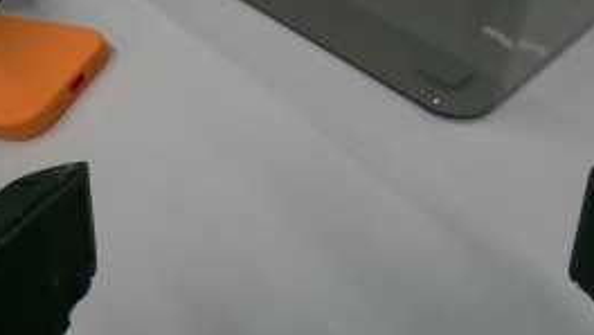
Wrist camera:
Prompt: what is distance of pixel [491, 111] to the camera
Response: I'd say 8.6 inches.

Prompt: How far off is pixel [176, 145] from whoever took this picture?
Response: 8.3 inches or so.

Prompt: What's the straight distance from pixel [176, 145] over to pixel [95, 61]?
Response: Straight line: 2.9 inches.

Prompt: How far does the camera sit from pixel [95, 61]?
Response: I'd estimate 9.6 inches.

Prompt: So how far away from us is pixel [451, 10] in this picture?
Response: 7.2 inches from the camera.

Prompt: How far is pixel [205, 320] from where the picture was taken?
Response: 6.3 inches or so.

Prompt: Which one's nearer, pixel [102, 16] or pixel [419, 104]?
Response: Pixel [419, 104], I think.

